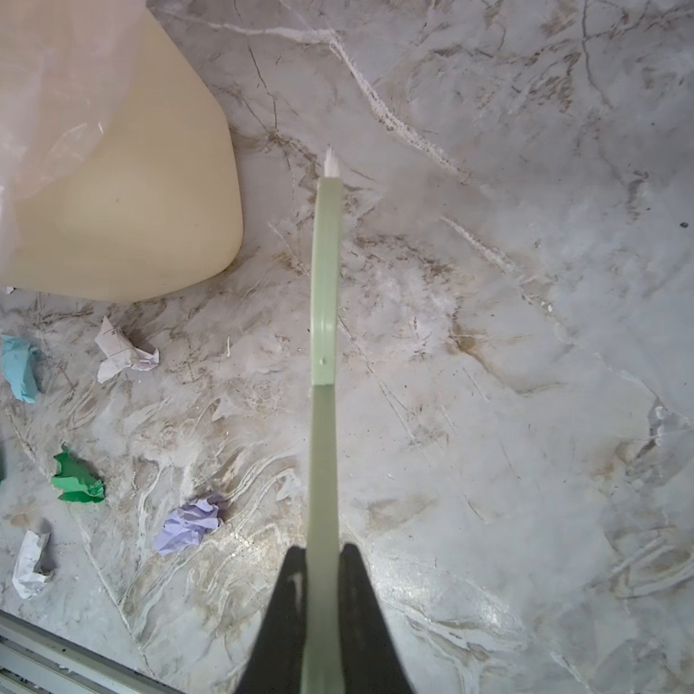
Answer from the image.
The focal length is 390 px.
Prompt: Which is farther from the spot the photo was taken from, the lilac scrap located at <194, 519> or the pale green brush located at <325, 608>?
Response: The lilac scrap

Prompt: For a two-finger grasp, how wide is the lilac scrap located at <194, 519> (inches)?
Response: 1.7 in

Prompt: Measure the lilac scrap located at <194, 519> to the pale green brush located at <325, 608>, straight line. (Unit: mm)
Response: 314 mm

